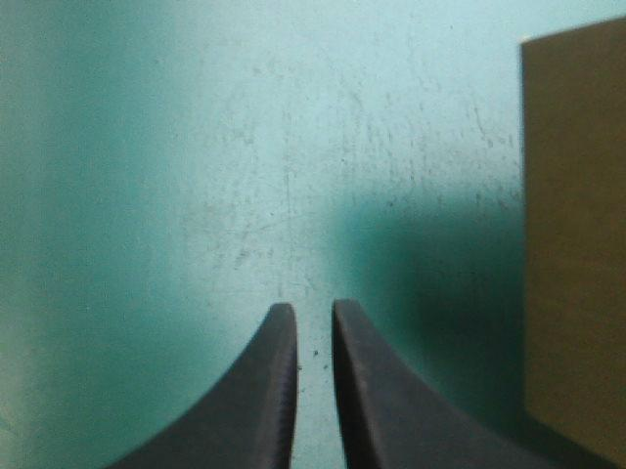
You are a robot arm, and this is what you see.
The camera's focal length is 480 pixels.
measured depth of the point at (329, 61) (m) = 0.34
the point at (46, 452) depth value (m) = 0.25
measured depth of the point at (187, 183) (m) = 0.30
sensor-to-point at (392, 149) distance (m) = 0.34
the point at (347, 175) distance to camera (m) = 0.33
